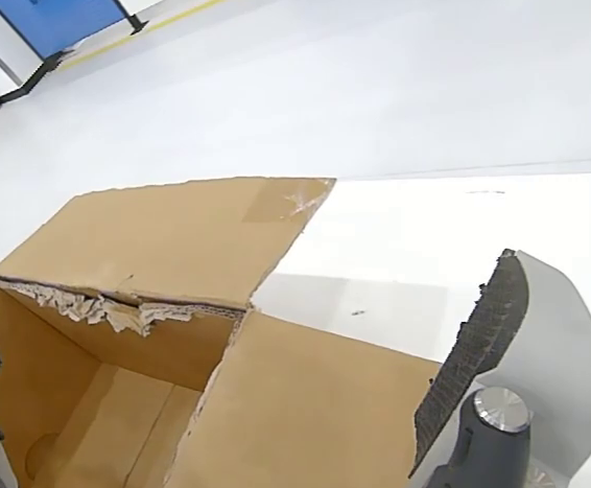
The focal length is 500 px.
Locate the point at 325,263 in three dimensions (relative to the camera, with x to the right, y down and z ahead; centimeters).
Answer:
(1.9, 2.2, 48.3)

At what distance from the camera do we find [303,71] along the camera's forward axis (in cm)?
206.4

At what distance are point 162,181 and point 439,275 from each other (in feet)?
5.87

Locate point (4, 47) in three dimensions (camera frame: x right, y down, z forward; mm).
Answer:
(-2485, -1645, 3883)

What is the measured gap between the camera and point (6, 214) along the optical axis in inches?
100.75

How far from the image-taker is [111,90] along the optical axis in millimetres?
3059

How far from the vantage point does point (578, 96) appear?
1.32 meters

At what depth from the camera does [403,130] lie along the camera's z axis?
155.0 cm

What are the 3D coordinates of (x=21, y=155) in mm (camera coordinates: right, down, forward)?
(-1852, -573, 3086)

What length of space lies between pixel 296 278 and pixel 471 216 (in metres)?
0.17

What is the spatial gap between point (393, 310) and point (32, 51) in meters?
4.77

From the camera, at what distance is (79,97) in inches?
129.23

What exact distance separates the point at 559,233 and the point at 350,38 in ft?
6.04

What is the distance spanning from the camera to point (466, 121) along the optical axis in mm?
1457

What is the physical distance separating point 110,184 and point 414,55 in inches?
55.71

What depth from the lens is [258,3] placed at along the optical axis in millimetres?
2805

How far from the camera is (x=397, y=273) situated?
441 mm

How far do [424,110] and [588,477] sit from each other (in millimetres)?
1390
